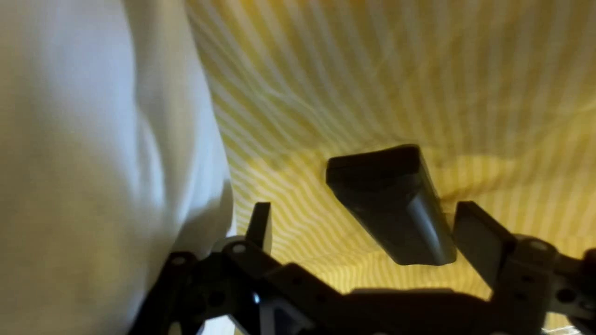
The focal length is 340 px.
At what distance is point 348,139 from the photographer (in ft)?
0.577

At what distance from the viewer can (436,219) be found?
0.726 ft

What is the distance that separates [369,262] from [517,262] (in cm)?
23.4

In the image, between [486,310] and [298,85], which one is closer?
[486,310]

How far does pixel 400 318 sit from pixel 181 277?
0.061 m

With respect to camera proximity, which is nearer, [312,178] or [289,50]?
[289,50]

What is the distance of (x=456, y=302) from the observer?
91 mm

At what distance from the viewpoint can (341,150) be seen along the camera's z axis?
185 mm

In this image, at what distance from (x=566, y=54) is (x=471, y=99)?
0.111ft

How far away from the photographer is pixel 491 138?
16.4 centimetres

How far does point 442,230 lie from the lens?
0.237 m

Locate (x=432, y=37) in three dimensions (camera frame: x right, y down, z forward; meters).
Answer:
(0.045, -0.045, 0.117)

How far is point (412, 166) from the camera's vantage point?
0.177 meters

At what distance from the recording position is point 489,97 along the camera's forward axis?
14.0 cm

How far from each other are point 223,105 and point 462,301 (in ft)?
0.385

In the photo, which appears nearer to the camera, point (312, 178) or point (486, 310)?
point (486, 310)

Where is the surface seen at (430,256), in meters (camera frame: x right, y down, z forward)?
(0.102, 0.068, 0.268)
